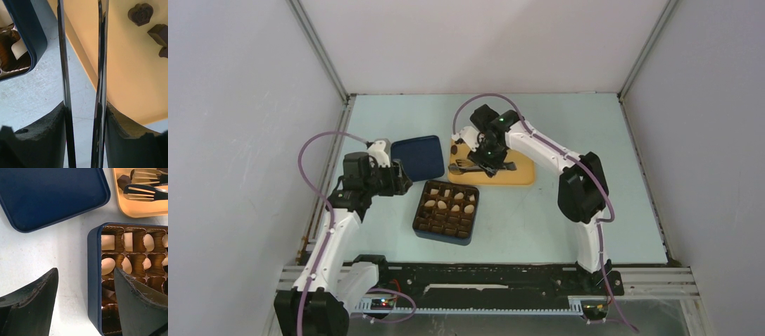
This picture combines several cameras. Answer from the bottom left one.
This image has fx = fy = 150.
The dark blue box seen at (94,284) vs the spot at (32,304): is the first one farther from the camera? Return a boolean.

true

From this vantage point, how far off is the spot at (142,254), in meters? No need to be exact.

0.27 m

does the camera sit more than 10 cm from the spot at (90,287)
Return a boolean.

true

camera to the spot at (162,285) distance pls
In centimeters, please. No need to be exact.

28 cm

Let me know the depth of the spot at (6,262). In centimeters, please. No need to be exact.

25 cm

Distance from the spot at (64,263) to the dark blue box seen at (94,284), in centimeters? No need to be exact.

7 cm

